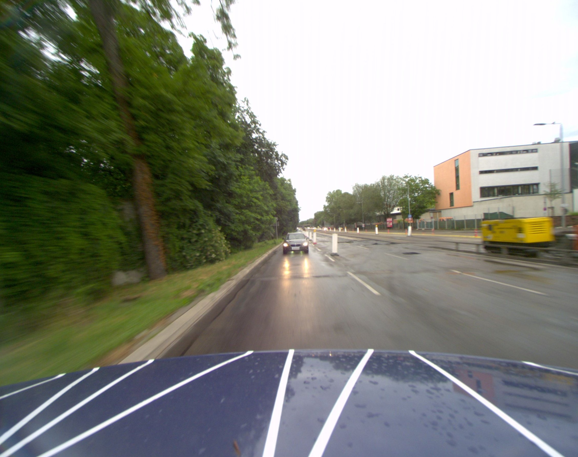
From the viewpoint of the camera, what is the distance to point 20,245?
612 centimetres

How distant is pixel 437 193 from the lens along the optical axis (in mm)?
53118

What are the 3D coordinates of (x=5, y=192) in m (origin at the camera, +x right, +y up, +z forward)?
(-7.21, 0.91, 6.08)

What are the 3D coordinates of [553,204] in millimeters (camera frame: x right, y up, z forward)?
(38369, 3416, 33418)

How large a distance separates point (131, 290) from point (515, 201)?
4677 cm

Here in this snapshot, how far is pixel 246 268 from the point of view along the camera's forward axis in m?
9.85

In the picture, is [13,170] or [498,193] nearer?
[13,170]

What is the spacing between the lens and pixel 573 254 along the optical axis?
7.49 m

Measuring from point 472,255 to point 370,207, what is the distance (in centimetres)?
6882

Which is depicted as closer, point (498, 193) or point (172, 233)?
point (172, 233)

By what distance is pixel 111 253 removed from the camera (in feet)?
27.6

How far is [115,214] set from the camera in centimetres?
1060

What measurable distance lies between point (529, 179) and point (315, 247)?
46.2m

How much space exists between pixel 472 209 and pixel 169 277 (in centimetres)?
5041

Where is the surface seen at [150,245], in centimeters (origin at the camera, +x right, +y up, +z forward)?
(-641, -81, 1090)

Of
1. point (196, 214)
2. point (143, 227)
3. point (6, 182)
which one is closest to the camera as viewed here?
point (6, 182)

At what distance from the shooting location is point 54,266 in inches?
261

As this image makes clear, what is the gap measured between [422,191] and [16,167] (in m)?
58.7

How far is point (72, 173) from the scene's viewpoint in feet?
28.1

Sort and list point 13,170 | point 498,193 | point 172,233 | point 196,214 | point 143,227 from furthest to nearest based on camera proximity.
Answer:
point 498,193
point 196,214
point 172,233
point 143,227
point 13,170

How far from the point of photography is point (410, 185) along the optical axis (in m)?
52.6

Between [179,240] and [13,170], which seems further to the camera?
[179,240]

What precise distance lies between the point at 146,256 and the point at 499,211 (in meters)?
44.0
